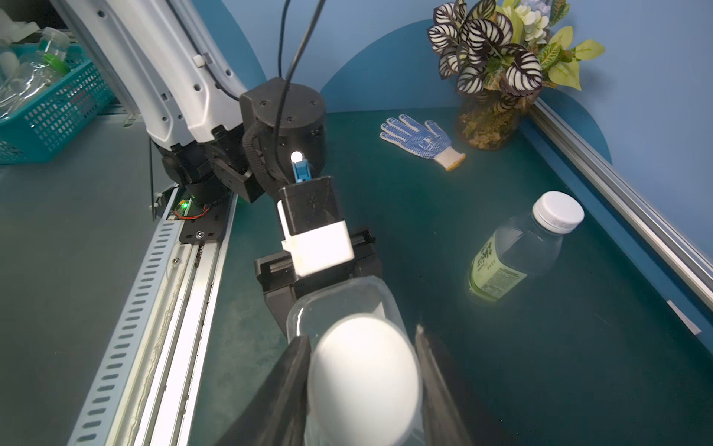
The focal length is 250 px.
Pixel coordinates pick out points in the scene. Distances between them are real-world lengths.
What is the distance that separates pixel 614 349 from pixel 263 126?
546 millimetres

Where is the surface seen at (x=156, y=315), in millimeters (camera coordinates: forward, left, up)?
(369, 297, -147)

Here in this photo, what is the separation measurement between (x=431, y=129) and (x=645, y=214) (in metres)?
0.442

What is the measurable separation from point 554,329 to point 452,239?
0.626ft

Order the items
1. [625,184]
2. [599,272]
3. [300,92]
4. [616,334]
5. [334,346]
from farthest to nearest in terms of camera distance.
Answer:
[625,184]
[599,272]
[616,334]
[300,92]
[334,346]

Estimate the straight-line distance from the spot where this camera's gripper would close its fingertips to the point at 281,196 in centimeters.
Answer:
12.7

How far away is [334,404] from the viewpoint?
0.255 feet

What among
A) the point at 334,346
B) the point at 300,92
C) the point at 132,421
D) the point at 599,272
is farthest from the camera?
the point at 599,272

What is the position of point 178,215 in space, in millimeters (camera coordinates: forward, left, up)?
(466, 334, -12)

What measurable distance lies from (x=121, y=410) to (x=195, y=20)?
0.421 meters

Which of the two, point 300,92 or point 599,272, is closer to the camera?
point 300,92

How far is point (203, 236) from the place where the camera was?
0.440 m

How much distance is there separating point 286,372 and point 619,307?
0.566 metres

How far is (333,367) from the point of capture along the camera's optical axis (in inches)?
3.25

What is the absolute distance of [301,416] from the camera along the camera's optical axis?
77 millimetres

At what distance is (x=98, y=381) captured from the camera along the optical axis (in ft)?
1.046

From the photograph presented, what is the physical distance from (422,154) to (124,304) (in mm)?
619

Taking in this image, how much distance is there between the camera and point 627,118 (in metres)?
0.472

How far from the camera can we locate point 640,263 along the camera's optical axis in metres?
0.448

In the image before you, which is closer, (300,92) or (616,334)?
(300,92)

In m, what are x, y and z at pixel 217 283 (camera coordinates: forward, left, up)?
(0.401, 0.225, -0.111)

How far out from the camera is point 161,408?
1.005 ft

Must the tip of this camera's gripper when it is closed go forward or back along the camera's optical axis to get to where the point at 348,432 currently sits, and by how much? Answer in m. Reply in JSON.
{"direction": "back", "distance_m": 0.020}

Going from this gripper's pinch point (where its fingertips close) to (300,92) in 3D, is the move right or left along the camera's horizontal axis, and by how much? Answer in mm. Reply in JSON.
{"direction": "left", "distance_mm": 58}

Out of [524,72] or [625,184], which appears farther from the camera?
[625,184]

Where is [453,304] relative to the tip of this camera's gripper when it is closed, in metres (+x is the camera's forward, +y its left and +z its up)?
(0.303, -0.149, -0.091)

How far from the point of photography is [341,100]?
70.5cm
